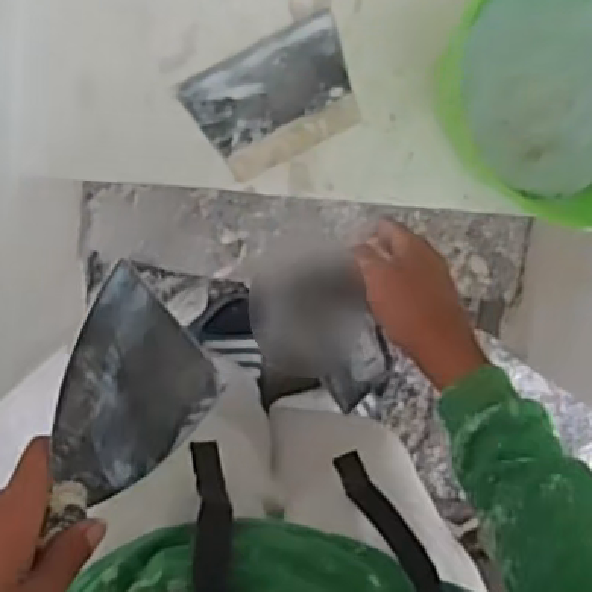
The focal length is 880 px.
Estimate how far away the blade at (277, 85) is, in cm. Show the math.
Opposite edges: (179, 105), (336, 21)
Real span ≈ 15.4 cm
Span in the image = sqrt((336 - 179)^2 + (105 - 21)^2) = 178 px
Depth = focal length * real span / span in the image = 880 * 15.4 / 178 = 76.1 cm
